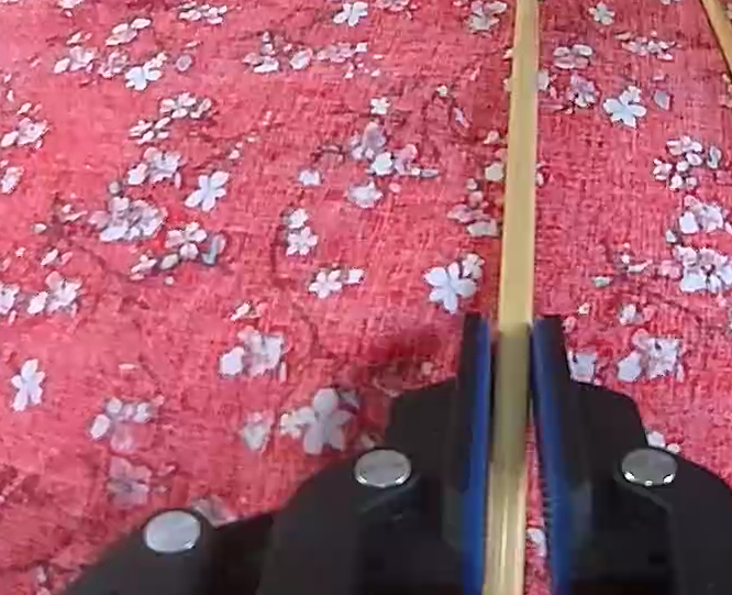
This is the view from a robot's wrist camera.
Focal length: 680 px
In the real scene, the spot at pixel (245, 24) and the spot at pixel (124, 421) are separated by 118mm, point to point.
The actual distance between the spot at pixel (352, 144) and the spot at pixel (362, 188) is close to 14mm.
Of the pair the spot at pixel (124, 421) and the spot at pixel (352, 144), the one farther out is the spot at pixel (352, 144).
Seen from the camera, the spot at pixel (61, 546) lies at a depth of 118mm.
